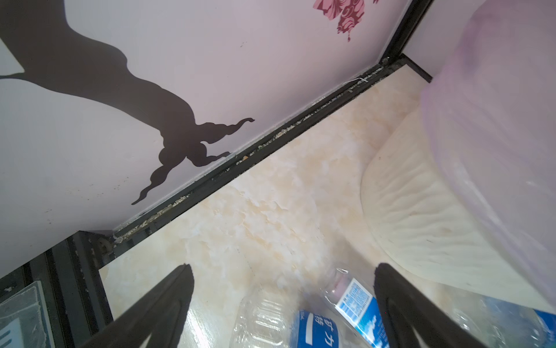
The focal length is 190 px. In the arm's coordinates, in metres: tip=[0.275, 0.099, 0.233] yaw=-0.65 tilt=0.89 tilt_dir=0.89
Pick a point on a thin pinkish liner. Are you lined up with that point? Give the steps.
Thin pinkish liner: pixel (496, 120)
Where the gripper would land, going straight down: (274, 265)
Offset right in the image ≈ 0.118 m
Offset up in the image ≈ 0.071 m
Image right, in the arm's axes = (cos(yaw), sin(yaw)) = (cos(-0.65), sin(-0.65)) = (0.796, -0.605)
Image up, in the arm's axes = (-sin(yaw), cos(yaw)) = (0.605, 0.796)
Move = offset right * image right + offset up * image up = 0.118 * (0.796, -0.605) + 0.071 * (0.605, 0.796) = (0.137, -0.015) m
Goal = tip + move = (0.275, 0.099) + (0.137, -0.015) = (0.412, 0.084) m
Distance to move = sqrt(0.137^2 + (-0.015)^2) = 0.138 m
Lined up (within 0.02 m)? 0.138 >= 0.02, so no
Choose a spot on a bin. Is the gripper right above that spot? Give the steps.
Bin: pixel (427, 217)
Where the gripper would land, going straight down: (274, 265)
Offset right in the image ≈ 0.145 m
Offset up in the image ≈ 0.041 m
Image right, in the arm's axes = (cos(yaw), sin(yaw)) = (cos(-0.65), sin(-0.65)) = (0.796, -0.605)
Image up, in the arm's axes = (-sin(yaw), cos(yaw)) = (0.605, 0.796)
Move = offset right * image right + offset up * image up = 0.145 * (0.796, -0.605) + 0.041 * (0.605, 0.796) = (0.140, -0.055) m
Goal = tip + move = (0.275, 0.099) + (0.140, -0.055) = (0.415, 0.044) m
Distance to move = sqrt(0.140^2 + (-0.055)^2) = 0.150 m
Lined up (within 0.02 m)? 0.150 >= 0.02, so no
